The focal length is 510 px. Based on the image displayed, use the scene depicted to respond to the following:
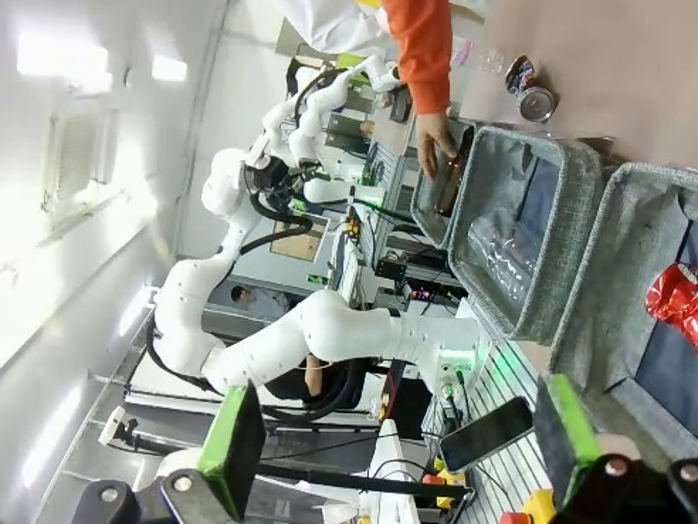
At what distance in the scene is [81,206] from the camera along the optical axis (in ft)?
10.56

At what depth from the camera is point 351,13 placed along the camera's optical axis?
3.867 feet

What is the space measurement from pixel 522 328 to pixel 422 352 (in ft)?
2.11

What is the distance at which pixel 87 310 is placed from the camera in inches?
143.12

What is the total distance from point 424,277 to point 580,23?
2123mm

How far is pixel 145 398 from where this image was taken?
387.5cm

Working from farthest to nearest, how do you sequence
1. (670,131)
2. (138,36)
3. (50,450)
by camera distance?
(138,36)
(50,450)
(670,131)

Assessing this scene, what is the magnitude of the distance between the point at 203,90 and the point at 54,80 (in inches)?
119.45

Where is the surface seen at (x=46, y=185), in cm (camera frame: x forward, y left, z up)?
(267.3, 181.4, 44.7)

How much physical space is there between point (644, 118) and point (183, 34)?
482.0 centimetres

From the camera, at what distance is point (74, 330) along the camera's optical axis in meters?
3.43

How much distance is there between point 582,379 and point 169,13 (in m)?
4.58

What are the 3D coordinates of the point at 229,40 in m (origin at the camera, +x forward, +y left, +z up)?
(5.329, 1.384, 2.483)

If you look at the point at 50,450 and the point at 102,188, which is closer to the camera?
the point at 50,450

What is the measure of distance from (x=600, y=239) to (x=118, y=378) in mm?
4484

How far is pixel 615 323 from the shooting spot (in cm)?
45.4

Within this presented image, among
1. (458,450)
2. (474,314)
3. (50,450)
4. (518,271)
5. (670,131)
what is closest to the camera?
(670,131)

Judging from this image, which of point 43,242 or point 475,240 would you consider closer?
point 475,240

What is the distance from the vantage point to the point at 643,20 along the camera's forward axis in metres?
0.49

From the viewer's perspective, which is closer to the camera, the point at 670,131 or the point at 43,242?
the point at 670,131

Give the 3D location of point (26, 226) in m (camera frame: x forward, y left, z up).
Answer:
(2.527, 1.849, 0.195)

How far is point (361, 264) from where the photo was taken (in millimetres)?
2859

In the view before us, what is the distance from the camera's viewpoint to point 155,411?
3.83 meters
